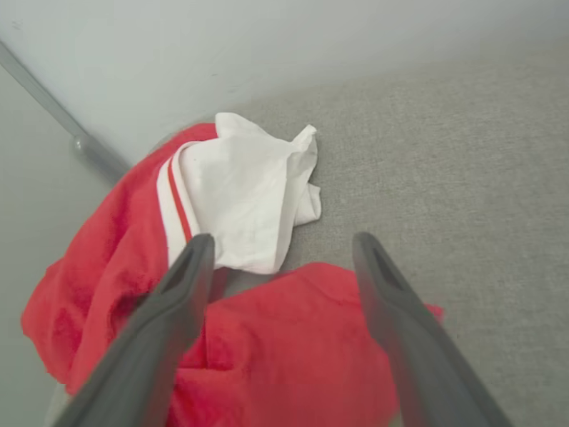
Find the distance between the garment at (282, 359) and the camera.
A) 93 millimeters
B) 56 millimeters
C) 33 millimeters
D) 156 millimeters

D

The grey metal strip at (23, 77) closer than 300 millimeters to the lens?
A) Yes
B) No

B

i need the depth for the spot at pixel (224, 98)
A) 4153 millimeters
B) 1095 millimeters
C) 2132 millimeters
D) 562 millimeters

D

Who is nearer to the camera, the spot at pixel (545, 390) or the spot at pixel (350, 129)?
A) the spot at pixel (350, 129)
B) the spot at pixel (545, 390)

B

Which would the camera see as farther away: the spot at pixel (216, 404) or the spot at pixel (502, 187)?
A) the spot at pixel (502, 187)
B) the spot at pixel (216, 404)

A

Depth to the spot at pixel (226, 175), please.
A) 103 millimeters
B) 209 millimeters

B

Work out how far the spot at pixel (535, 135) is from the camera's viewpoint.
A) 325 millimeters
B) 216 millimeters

B

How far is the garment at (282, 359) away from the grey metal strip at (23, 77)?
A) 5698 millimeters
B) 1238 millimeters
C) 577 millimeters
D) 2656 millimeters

C

